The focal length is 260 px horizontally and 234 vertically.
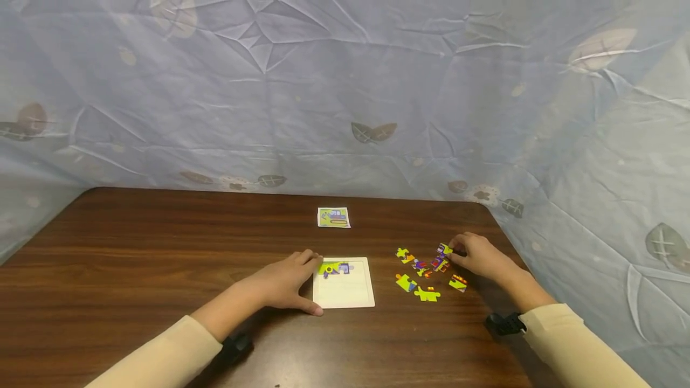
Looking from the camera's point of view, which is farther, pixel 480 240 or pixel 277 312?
pixel 480 240

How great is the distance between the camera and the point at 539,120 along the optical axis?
1.623ft

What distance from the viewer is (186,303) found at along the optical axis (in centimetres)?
43.6

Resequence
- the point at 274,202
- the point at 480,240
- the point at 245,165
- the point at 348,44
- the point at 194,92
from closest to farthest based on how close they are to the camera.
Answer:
the point at 348,44
the point at 194,92
the point at 480,240
the point at 245,165
the point at 274,202

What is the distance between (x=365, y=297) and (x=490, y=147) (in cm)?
43.3

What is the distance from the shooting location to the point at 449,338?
1.400ft

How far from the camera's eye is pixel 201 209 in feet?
2.005

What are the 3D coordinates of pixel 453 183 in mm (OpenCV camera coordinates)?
(276, -27, 661)

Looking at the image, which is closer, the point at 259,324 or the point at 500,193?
the point at 259,324

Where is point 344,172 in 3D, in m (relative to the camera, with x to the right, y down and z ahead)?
(-0.002, -0.053, 0.607)

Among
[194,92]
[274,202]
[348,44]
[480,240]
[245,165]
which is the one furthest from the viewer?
[274,202]

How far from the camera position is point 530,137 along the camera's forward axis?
0.531 meters

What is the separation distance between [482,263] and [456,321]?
0.398ft

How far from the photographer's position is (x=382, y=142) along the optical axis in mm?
537

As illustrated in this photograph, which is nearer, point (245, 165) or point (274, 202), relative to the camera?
point (245, 165)

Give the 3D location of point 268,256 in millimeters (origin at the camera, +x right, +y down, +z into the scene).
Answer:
(-154, 141, 524)

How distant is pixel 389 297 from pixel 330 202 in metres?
0.290

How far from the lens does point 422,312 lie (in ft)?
1.510

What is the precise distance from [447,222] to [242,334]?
0.514m

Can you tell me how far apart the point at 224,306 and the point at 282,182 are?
1.134 ft

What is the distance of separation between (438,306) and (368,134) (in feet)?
1.251

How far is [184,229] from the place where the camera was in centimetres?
56.7

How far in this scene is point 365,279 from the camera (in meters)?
0.497
